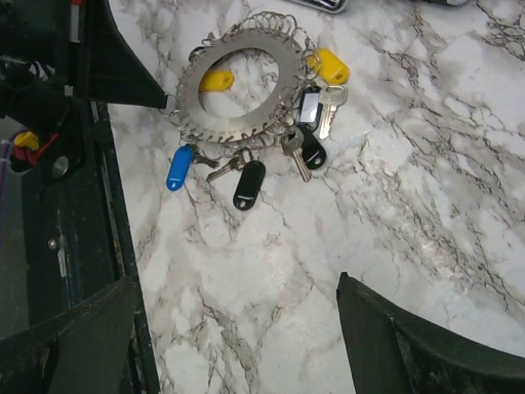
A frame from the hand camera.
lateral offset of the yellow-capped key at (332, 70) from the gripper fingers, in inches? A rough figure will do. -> 3 inches to the right
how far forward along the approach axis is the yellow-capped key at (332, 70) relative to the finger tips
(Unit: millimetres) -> 264 millimetres
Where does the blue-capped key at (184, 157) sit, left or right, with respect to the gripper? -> left
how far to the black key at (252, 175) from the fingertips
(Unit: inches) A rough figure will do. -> 9 inches
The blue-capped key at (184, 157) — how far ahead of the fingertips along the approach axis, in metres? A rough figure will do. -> 0.25 metres
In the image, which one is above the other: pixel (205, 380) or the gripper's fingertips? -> the gripper's fingertips
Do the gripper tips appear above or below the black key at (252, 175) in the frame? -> below
